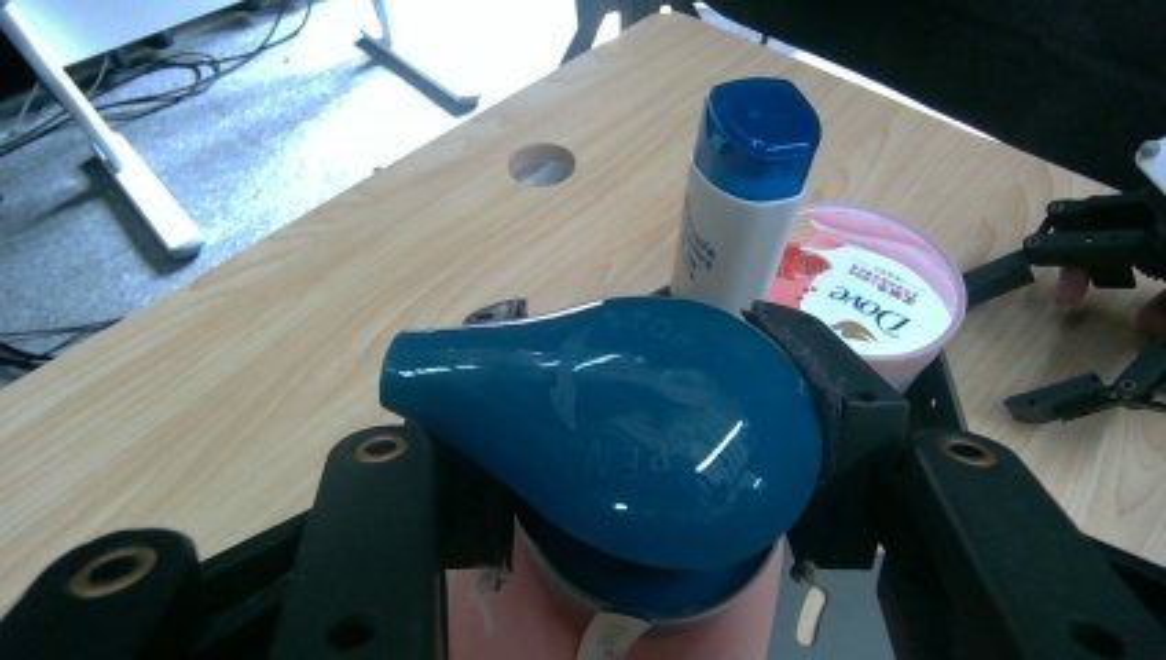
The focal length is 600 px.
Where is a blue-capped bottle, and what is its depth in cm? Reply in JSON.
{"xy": [760, 136], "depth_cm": 18.4}
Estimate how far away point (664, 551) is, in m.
0.070
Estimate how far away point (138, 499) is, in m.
0.294
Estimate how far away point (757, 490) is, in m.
0.071
